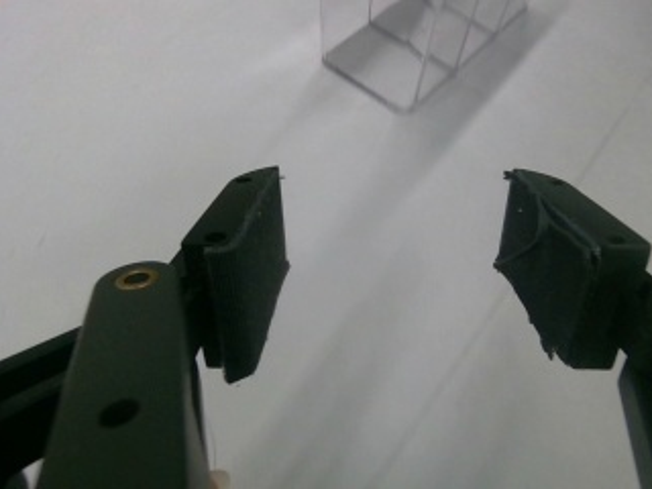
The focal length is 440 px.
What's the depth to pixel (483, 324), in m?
0.162 metres
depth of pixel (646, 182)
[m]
0.193 metres
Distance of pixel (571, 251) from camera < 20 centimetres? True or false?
true
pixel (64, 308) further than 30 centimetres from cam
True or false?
false
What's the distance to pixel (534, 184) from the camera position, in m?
0.097 metres
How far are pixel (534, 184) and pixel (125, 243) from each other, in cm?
15.2 centimetres
